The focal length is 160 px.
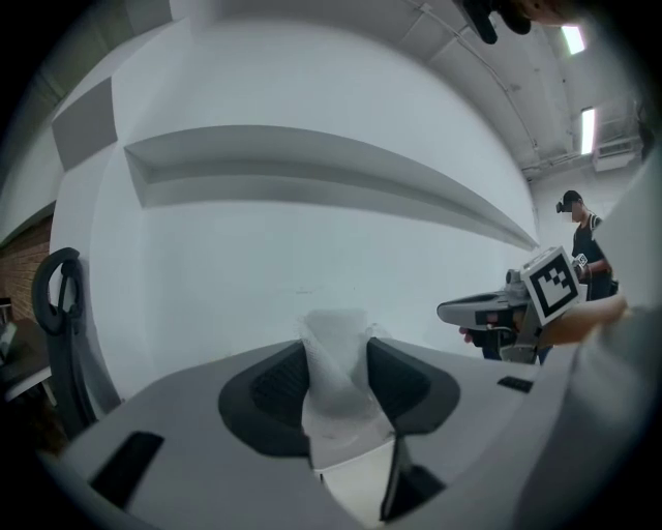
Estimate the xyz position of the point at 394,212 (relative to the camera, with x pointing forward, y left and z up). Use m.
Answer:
(0.593, -0.249, 0.212)

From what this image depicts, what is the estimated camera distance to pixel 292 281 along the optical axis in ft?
1.522

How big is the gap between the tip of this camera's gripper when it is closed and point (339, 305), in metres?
0.410

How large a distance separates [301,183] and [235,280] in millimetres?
367

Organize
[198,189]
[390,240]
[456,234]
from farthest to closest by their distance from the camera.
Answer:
[456,234], [390,240], [198,189]

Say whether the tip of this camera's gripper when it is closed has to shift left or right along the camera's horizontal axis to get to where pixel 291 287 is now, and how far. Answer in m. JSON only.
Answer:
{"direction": "left", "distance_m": 0.136}

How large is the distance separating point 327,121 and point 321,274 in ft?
1.480

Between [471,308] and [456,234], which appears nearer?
[471,308]

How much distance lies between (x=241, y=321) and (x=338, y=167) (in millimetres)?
602

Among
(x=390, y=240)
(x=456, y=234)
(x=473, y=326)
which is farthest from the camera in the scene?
(x=456, y=234)

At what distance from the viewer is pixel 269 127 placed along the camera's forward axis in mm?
301

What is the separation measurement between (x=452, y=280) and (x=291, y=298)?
0.807m

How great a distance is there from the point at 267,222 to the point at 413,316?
2.205 ft

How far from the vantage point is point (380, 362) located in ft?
0.260

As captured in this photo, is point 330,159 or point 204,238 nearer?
point 204,238

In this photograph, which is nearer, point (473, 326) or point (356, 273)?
point (473, 326)

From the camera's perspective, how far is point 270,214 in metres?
0.446

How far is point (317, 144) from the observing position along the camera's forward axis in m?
0.383

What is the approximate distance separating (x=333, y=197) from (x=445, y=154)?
536 mm

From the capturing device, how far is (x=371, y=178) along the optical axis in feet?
1.844

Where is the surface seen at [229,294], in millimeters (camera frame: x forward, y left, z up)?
(403, 304, -87)

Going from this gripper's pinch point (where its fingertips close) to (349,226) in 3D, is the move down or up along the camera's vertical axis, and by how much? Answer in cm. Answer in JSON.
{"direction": "up", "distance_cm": 18.7}

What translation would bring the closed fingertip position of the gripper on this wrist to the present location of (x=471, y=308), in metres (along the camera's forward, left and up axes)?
(0.051, -0.172, -0.005)

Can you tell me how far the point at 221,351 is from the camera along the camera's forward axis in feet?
1.264

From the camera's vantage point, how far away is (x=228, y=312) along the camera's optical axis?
15.75 inches

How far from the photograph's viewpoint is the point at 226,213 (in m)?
0.403

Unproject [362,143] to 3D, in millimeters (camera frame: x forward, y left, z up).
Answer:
(379, -84, 350)
